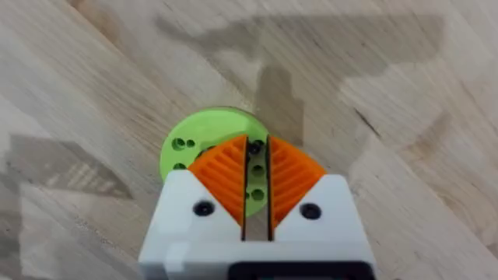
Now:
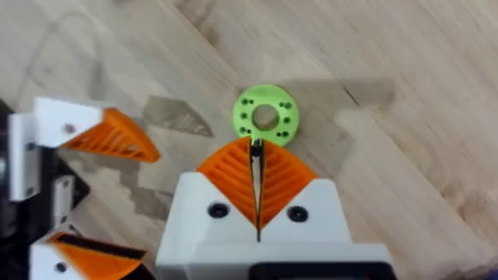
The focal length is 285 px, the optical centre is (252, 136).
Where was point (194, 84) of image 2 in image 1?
[88, 112]
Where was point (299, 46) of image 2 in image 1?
[273, 36]
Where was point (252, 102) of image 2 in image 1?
[193, 143]
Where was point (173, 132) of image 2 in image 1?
[64, 193]
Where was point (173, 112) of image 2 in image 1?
[59, 161]
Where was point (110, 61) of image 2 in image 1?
out of view
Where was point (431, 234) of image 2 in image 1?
out of view
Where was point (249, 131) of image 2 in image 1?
hidden
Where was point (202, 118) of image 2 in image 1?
[111, 171]
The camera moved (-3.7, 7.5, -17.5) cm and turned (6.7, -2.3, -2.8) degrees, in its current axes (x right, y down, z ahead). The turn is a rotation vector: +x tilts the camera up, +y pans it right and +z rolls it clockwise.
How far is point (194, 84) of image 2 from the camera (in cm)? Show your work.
Same point in image 1: (88, 112)
Lens distortion: small
With the camera's turn undone = (88, 112) rotated by (-6.7, 2.3, 2.8) degrees = (104, 138)
Disparity in x = 104 − 194 = -90 px
Pixels from centre = 104 − 252 = -148 px
Depth = (focal length × move right − pixels from centre × move ahead) ÷ disparity = (285 × (-3.7) − (-148) × (-17.5)) ÷ (-90) = (-1054.5 − 2590) ÷ (-90) = -3644.5 ÷ (-90) = 40.5 cm
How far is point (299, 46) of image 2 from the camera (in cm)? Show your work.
Same point in image 1: (273, 36)
Lens distortion: small
With the camera's turn undone = (273, 36) rotated by (-6.7, 2.3, 2.8) degrees = (288, 73)
Disparity in y = 73 − 46 = 27 px
Pixels from centre = 73 − 136 = -63 px
Depth = (focal length × move down − pixels from centre × move ahead) ÷ disparity = (285 × 7.5 − (-63) × (-17.5)) ÷ 27 = (2137.5 − 1102.5) ÷ 27 = 1035 ÷ 27 = 38.3 cm
